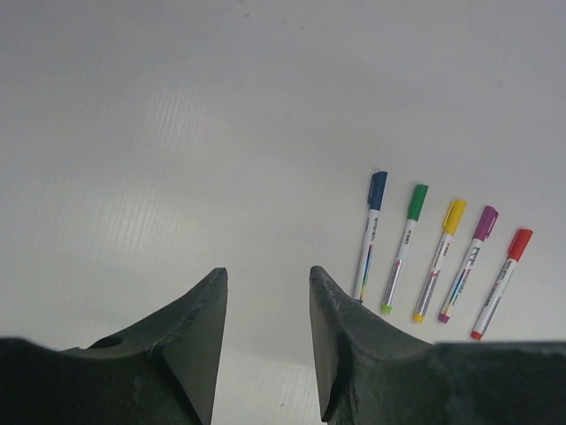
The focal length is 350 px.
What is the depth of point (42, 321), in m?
0.29
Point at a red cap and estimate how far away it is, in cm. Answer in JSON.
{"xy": [523, 235], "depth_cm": 39.8}
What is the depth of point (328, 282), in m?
0.12
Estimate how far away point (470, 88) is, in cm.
39.7
